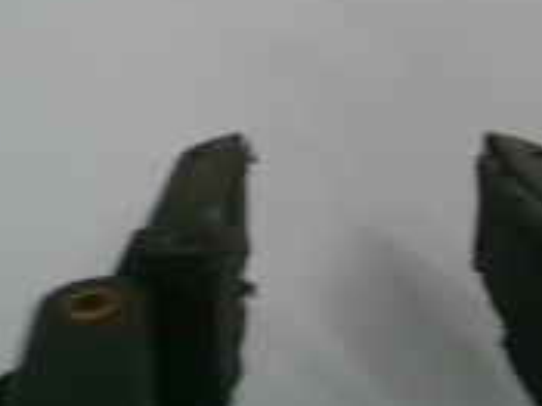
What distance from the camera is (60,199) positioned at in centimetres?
14.8

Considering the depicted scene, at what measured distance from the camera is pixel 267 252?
0.449 ft

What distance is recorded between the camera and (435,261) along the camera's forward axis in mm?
132

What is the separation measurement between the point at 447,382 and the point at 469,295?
1.7 centimetres

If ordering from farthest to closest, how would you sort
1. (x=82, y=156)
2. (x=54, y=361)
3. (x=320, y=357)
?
1. (x=82, y=156)
2. (x=320, y=357)
3. (x=54, y=361)

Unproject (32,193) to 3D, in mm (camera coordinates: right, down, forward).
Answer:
(-51, -2, 149)

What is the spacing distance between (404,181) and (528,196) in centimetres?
6.1

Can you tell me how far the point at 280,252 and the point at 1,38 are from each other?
9.4 centimetres

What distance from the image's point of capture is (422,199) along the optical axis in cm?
13.8

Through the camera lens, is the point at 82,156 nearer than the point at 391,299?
No

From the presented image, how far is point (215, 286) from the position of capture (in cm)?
7.2

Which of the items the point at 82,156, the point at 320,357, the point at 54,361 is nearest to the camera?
the point at 54,361

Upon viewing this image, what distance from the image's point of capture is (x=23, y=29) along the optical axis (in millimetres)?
172

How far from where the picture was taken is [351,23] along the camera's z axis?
6.38 inches

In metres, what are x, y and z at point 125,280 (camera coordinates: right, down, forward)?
(-0.015, 0.008, 0.072)

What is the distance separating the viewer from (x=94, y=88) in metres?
0.16

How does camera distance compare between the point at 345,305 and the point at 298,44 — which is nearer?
the point at 345,305

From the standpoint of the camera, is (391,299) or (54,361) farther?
(391,299)

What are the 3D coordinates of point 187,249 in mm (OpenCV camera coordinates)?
(-9, 5, 72)

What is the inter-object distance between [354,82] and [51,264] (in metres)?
0.08

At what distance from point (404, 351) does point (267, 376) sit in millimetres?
25

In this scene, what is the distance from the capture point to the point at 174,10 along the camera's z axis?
0.557ft
